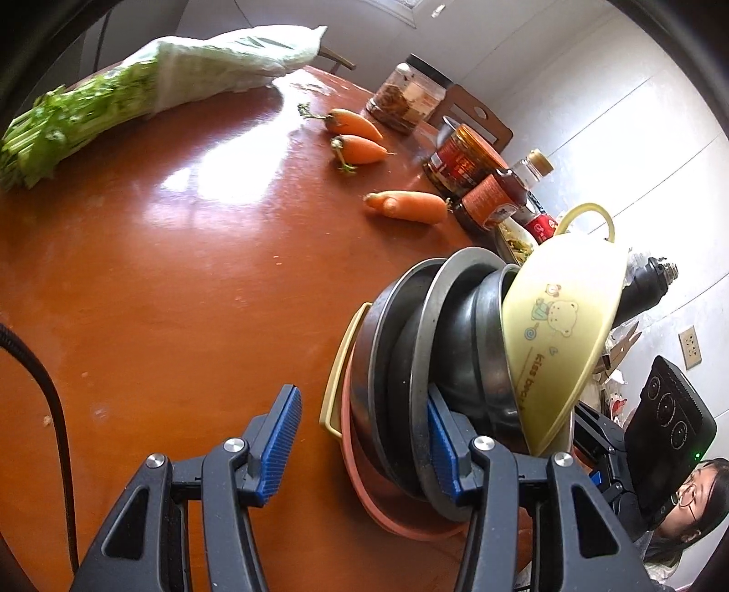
What's the depth of the surface at (321, 114) in this frame?

Roughly 29.7 centimeters.

Looking at this photo, is the surface at (153, 372) or the surface at (456, 548) farther from where the picture was taken?

The surface at (456, 548).

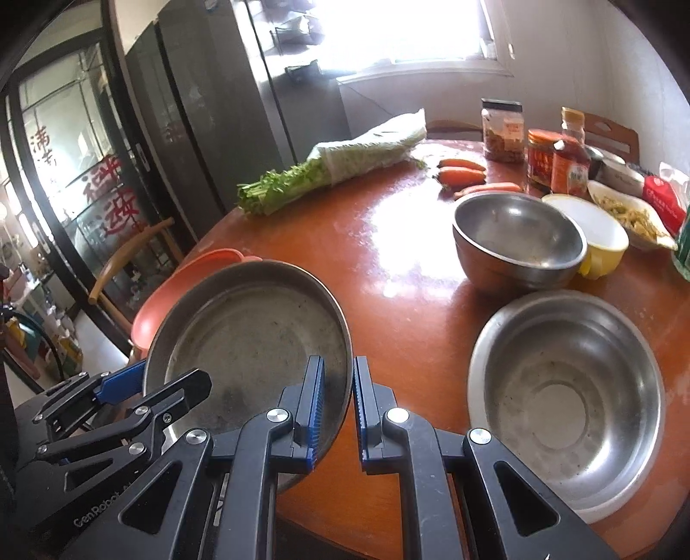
What's the depth of the surface at (234, 403) in this frame?

Roughly 13.5 centimeters.

Looking at this photo, is the surface at (184, 459) or the surface at (393, 73) farther from where the picture was taken?

The surface at (393, 73).

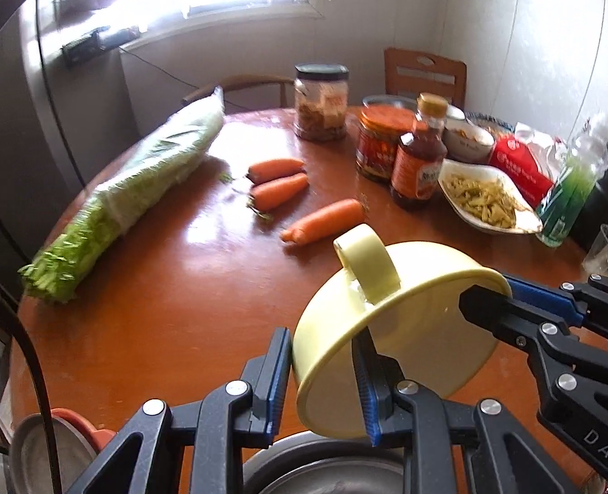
What's the depth of the surface at (184, 258) in this frame?

Roughly 30.3 centimeters.

Looking at this photo, is the surface at (253, 429) or the surface at (305, 220) farther from where the picture was taken?

The surface at (305, 220).

